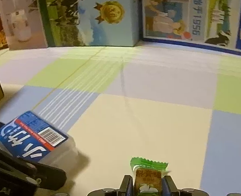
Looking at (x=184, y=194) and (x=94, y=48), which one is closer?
(x=184, y=194)

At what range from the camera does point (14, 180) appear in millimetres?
93

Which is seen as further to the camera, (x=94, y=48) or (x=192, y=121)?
(x=94, y=48)

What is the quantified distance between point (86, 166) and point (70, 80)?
0.562 feet

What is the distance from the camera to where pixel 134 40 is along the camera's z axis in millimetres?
410

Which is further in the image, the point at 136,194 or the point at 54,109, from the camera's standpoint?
the point at 54,109

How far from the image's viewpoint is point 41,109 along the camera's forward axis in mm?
273

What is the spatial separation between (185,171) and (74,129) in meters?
0.127

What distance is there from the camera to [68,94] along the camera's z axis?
29.3 centimetres

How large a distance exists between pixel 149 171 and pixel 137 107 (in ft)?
0.390

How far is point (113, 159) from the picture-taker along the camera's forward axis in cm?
19.2

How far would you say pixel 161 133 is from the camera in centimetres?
21.3

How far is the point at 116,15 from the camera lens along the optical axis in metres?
0.383

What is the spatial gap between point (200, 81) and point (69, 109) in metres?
0.181

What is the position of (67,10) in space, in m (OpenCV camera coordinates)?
(-0.110, -0.179, 0.404)

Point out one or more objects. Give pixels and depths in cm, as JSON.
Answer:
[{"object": "table", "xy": [239, 137], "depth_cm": 19.4}, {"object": "green-wrapped candy", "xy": [149, 182], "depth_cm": 13.7}]

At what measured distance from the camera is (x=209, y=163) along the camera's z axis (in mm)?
175

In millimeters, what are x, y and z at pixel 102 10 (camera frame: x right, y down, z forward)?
(-37, -167, 385)
